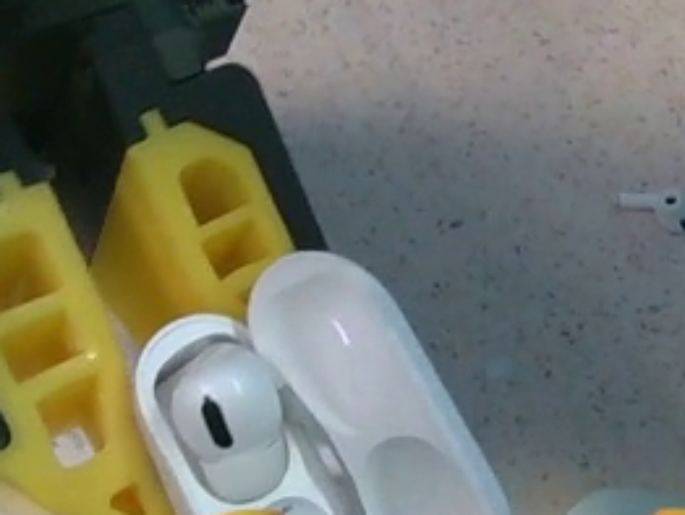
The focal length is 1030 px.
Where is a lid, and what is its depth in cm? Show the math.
Pixel: (330, 328)
Edges: (343, 462), (451, 403)
Apparent span = sqrt((451 - 343)^2 + (462 - 403)^2) = 123 px
Physical span ≈ 1.8 cm
Depth = focal length * physical span / apparent span = 1030 * 1.8 / 123 = 15.1 cm
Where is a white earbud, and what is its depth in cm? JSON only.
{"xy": [668, 205], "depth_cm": 42.4}
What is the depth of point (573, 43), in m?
0.483
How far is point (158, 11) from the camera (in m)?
0.166
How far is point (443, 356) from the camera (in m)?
0.379
